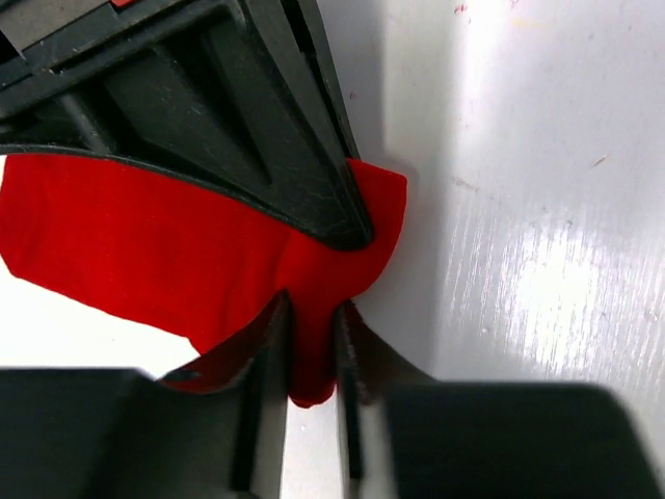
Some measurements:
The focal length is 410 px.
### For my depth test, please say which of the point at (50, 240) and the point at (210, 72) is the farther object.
The point at (50, 240).

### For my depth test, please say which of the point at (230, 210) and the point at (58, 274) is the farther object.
The point at (58, 274).

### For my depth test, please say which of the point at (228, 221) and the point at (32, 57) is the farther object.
The point at (228, 221).

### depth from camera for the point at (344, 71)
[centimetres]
14.2 centimetres.

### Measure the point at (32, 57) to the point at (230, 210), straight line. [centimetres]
7.8 centimetres.

